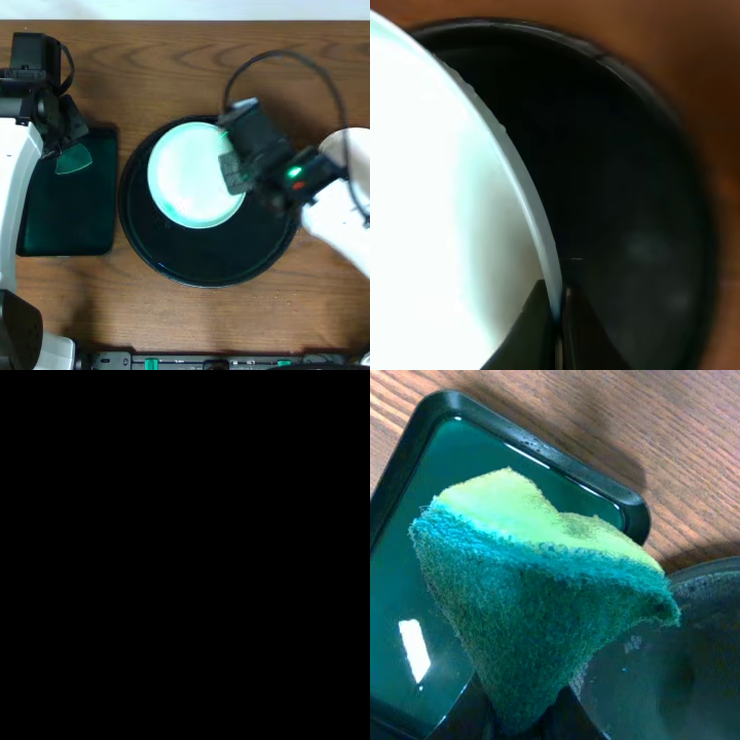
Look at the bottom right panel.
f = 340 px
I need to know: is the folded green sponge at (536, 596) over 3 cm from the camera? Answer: Yes
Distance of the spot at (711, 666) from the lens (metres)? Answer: 0.311
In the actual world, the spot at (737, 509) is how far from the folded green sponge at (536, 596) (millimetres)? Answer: 295
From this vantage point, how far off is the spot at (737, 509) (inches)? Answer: 12.0
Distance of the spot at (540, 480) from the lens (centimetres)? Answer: 27.3
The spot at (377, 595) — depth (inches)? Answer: 10.4
